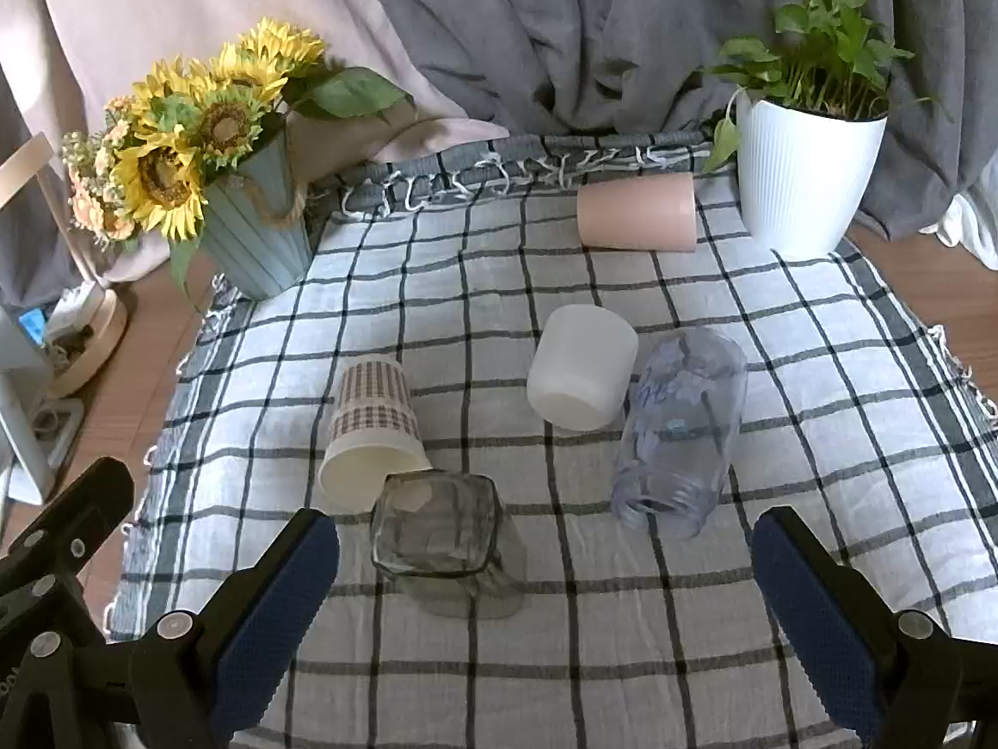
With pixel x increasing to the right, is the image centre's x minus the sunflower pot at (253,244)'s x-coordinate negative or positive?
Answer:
positive
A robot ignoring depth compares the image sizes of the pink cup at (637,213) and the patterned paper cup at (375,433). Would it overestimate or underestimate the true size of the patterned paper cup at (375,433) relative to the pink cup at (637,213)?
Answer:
overestimate
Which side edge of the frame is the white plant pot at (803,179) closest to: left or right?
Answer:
right
